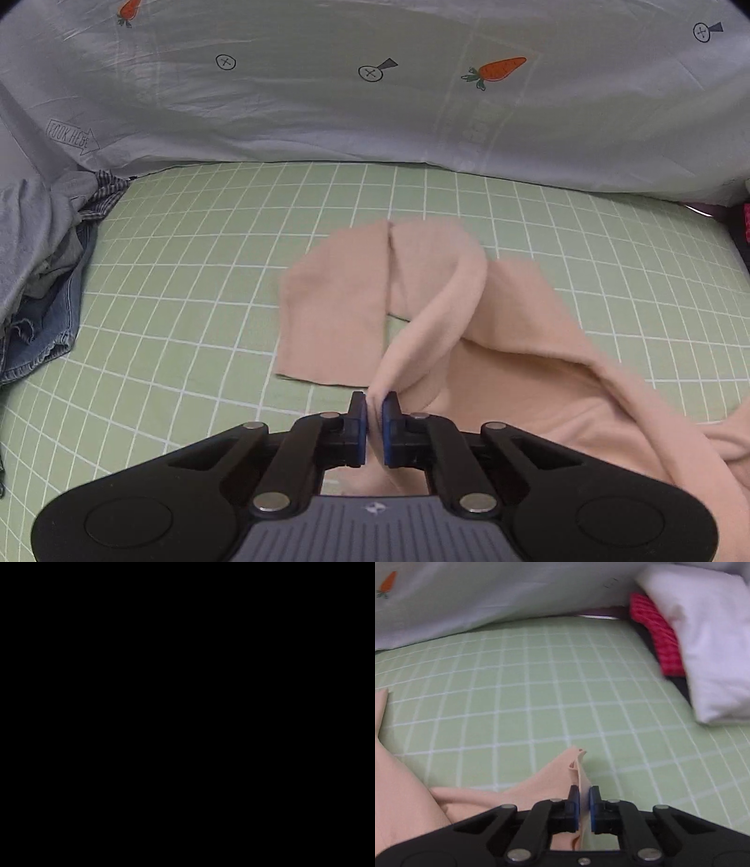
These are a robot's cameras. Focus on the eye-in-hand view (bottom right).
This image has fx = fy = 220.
### Estimate the distance between the camera and point (551, 613). In centimetres, please. Return JSON.
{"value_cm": 37.3}

### Give the depth of point (411, 806) relative to the camera. In centimetres, please. Return JSON.
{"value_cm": 14.7}

### which of point (425, 815) and point (606, 711) does the camera see from farther away
Return JSON.
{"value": "point (606, 711)"}

### quick check: point (659, 735) or point (598, 812) closer to cam? Return JSON.
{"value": "point (598, 812)"}

### Estimate the distance between the camera and point (725, 738). In centimetres, please. Return JSON.
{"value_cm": 23.9}

### What is the direct line distance between point (659, 735) and point (725, 738) (centimetres)? Return JSON.
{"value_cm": 10.4}

